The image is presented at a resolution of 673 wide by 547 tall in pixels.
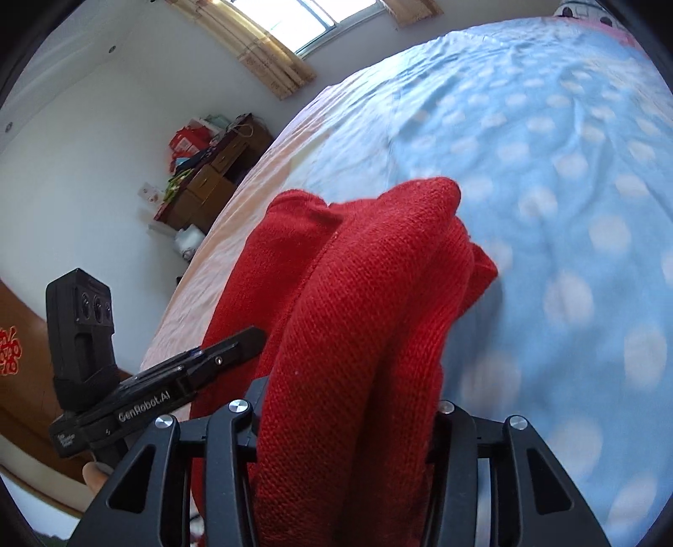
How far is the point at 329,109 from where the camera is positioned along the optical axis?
66.9cm

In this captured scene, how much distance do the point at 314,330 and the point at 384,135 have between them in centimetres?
35.5

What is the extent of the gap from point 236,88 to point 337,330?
2.591m

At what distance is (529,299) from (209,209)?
183.5 cm

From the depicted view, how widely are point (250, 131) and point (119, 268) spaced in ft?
5.158

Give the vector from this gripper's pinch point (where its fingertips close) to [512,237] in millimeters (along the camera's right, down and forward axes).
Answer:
(116, -71, 15)

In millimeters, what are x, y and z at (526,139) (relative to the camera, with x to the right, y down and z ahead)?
(181, -144, 170)

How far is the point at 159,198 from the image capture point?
1.549 m

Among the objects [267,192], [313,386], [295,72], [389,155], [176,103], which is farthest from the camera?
[176,103]

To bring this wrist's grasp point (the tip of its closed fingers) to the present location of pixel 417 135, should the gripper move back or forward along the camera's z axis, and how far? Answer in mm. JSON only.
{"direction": "forward", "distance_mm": 148}

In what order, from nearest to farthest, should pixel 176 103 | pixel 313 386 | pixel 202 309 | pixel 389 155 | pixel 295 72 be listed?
pixel 313 386 → pixel 389 155 → pixel 202 309 → pixel 295 72 → pixel 176 103

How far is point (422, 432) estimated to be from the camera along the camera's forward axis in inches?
2.54

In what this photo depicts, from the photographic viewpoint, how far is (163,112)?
164.5cm

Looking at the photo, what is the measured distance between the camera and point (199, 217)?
5.375 feet

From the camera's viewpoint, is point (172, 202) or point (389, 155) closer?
point (389, 155)

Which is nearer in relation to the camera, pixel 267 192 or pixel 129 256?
pixel 267 192

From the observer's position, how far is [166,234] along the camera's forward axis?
1749 millimetres

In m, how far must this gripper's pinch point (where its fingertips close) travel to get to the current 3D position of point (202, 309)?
0.345

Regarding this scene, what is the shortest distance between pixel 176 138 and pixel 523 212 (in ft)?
8.254

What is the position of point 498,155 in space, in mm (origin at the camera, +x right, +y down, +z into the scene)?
(148, -124, 185)

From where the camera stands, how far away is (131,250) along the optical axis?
1.496 metres

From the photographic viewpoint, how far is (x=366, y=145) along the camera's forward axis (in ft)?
1.131

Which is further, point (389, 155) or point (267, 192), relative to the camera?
point (267, 192)

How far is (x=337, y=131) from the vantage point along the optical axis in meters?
0.476

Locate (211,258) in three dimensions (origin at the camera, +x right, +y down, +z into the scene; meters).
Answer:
(-0.257, -0.061, 0.473)

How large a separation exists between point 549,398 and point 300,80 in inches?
89.06

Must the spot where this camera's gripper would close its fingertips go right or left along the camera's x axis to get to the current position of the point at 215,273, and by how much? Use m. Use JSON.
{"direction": "left", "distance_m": 0.228}
